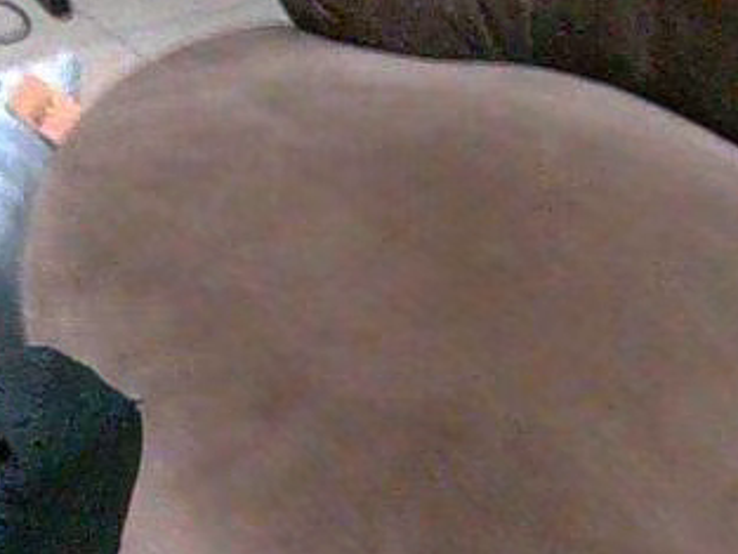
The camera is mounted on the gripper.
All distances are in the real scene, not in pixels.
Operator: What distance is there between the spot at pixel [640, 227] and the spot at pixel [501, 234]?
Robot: 90 millimeters
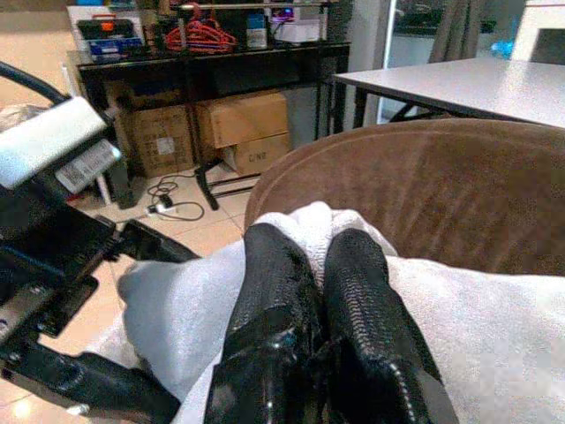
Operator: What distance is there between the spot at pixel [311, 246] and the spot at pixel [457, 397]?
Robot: 51 millimeters
